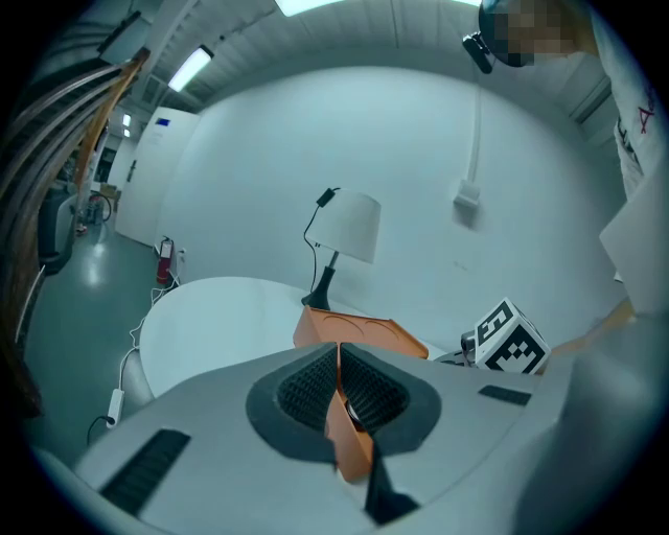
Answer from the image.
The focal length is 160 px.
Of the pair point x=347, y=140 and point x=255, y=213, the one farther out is point x=255, y=213.
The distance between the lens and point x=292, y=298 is 48.4cm.
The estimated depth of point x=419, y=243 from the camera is 55.1cm.
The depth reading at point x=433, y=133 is 52.2cm.
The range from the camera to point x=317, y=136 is 69.5cm.
